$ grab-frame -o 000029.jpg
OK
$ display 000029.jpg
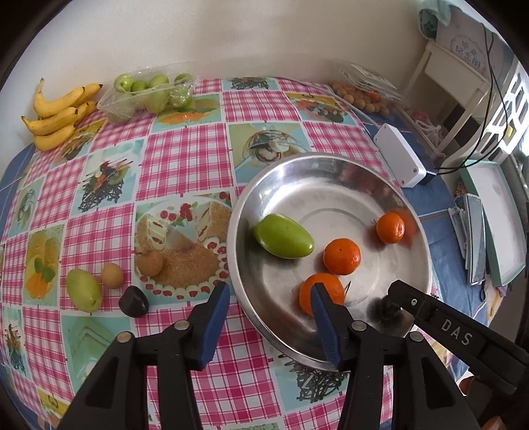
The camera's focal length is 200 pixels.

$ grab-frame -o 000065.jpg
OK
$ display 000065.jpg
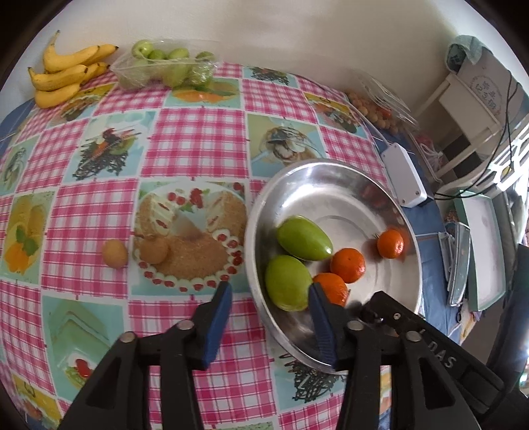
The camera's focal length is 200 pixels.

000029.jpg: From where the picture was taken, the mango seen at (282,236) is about 175 mm away.
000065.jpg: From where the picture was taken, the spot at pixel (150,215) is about 172 mm away.
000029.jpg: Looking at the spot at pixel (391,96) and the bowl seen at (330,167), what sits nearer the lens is the bowl seen at (330,167).
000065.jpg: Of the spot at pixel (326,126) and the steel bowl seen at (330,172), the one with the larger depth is the spot at pixel (326,126).
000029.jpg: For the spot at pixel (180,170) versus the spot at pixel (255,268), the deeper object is the spot at pixel (180,170).
